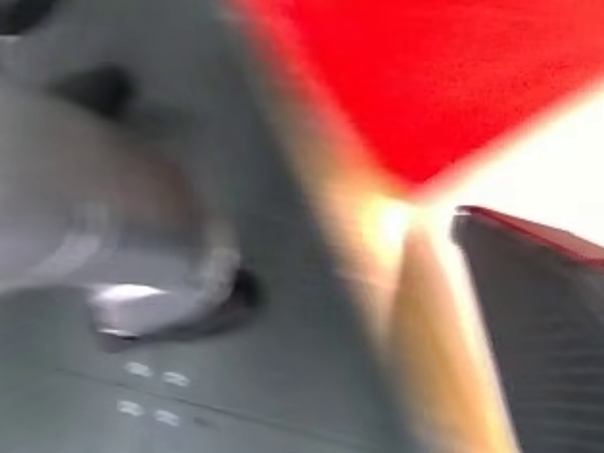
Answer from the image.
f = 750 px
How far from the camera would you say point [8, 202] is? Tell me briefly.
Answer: Around 291 millimeters.
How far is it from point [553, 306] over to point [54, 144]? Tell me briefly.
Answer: Best guess: 271 millimeters.
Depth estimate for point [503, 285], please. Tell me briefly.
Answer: Approximately 100 millimeters.
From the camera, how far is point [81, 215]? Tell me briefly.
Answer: Roughly 340 millimeters from the viewpoint.
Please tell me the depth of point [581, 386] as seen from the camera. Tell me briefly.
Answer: 83 millimeters from the camera.
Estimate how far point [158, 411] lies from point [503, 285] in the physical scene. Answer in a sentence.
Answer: It's about 781 millimeters.
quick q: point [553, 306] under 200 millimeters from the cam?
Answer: Yes
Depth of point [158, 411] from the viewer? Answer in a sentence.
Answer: It's about 834 millimeters away.
